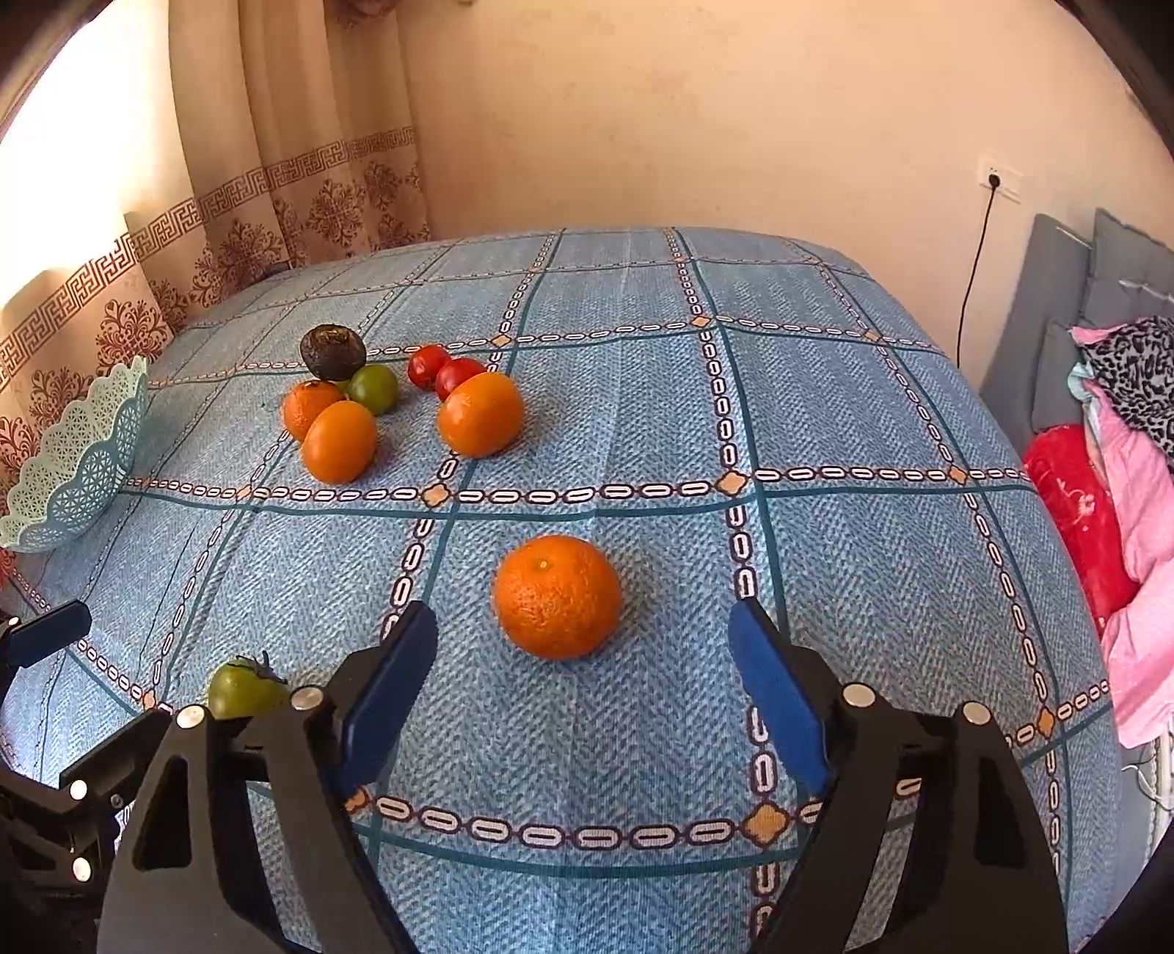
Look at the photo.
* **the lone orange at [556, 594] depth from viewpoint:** 5 inches
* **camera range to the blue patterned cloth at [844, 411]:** 8 inches
